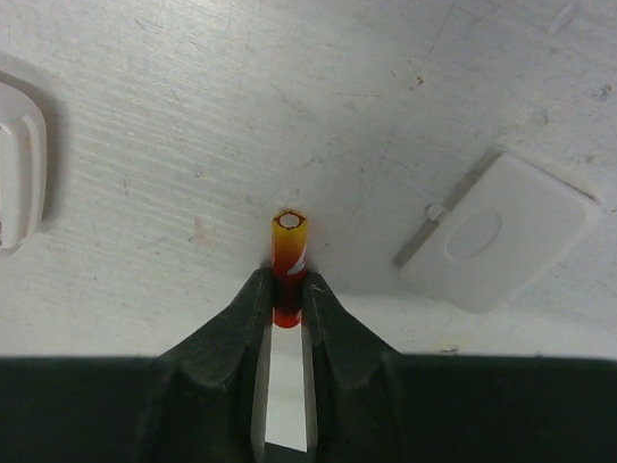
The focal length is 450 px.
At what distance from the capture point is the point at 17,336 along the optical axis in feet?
0.61

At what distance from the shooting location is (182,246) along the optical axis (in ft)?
0.47

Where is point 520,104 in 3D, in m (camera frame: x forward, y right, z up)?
(0.106, 0.050, 0.030)

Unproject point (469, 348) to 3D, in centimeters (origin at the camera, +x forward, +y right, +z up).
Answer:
(16.7, 5.9, -4.3)

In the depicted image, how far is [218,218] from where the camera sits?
0.14m

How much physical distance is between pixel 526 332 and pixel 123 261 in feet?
0.47

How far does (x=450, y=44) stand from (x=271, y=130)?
47 mm

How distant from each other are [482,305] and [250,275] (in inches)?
2.89

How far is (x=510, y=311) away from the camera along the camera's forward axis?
15.2 cm

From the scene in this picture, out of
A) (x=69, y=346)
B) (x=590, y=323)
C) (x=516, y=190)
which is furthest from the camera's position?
(x=69, y=346)

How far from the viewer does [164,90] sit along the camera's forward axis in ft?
0.36

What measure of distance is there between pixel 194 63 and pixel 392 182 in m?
0.06

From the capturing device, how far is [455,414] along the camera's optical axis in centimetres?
3.2

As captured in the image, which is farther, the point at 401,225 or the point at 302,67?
the point at 401,225

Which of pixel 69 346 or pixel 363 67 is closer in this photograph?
pixel 363 67

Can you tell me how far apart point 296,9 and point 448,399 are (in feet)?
0.29

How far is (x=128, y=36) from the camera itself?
0.335 feet

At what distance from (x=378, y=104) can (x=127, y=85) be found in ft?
0.21

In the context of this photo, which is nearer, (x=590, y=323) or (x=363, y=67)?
(x=363, y=67)

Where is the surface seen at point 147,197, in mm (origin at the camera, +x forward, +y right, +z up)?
(133, -48, 10)

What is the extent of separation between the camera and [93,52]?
0.10 meters

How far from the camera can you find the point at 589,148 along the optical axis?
112 millimetres

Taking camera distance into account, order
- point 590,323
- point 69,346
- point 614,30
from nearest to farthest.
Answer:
point 614,30, point 590,323, point 69,346
